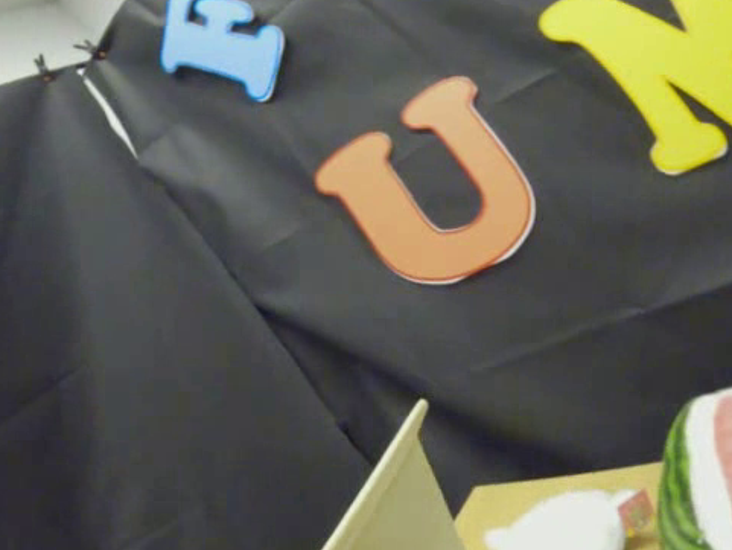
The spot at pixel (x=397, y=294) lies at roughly 86.1 centimetres from the camera.
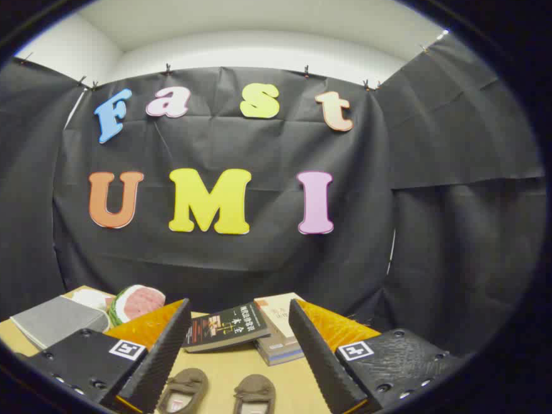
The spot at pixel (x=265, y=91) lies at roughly 89.2 centimetres from the camera.
